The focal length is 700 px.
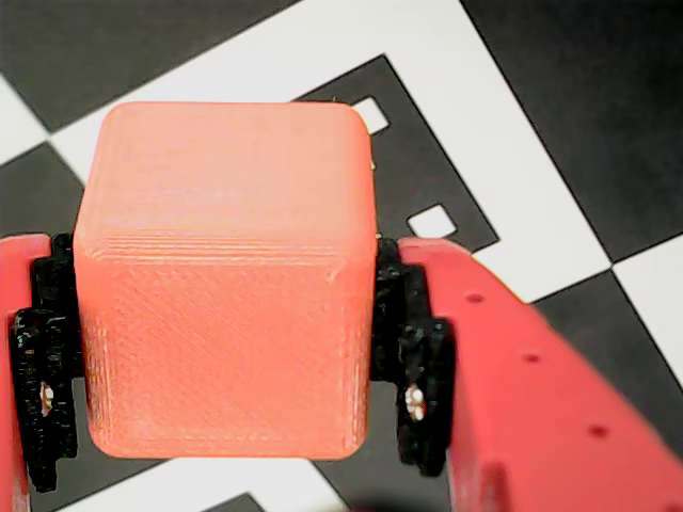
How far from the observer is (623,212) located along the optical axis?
0.477 feet

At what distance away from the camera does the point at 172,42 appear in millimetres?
129

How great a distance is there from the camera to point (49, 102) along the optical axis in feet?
0.43

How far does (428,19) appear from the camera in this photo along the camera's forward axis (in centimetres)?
13.0

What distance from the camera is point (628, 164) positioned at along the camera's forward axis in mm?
141

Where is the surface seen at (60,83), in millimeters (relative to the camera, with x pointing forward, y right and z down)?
(131, -59, -33)

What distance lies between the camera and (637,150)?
0.14m

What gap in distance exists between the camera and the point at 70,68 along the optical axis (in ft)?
0.43

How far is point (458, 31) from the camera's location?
5.18 inches

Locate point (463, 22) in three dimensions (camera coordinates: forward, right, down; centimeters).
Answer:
(13.1, 1.9, -4.4)
